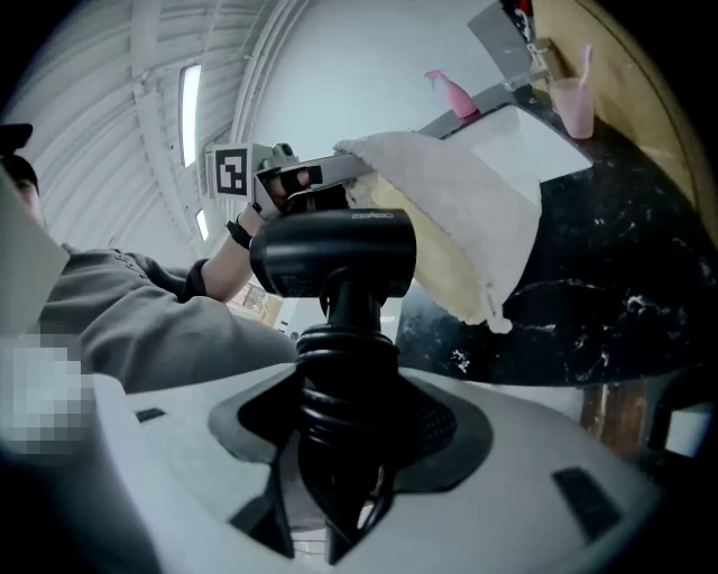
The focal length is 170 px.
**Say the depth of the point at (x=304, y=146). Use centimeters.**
217.9

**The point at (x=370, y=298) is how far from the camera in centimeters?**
10.8

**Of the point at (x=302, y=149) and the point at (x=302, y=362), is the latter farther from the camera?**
No

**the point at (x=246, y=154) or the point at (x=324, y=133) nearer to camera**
point at (x=246, y=154)

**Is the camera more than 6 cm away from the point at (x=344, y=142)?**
Yes

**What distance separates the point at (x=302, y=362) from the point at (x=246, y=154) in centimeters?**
20.3

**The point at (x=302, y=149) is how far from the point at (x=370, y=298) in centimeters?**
315.0

